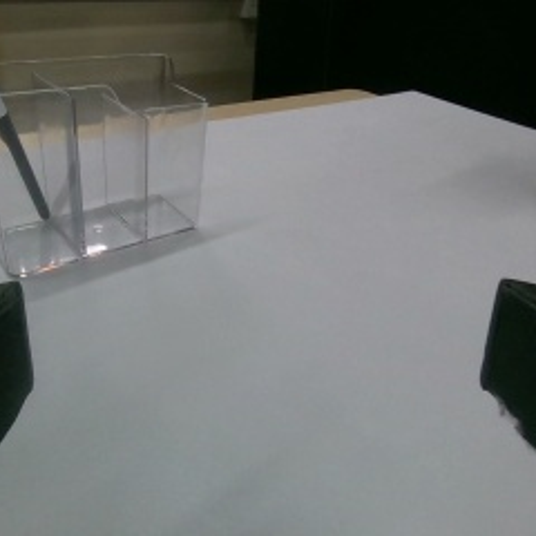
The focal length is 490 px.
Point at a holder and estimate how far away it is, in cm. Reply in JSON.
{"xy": [108, 119], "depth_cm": 25.0}
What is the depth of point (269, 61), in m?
1.47
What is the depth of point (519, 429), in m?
0.21
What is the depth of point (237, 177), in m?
0.41
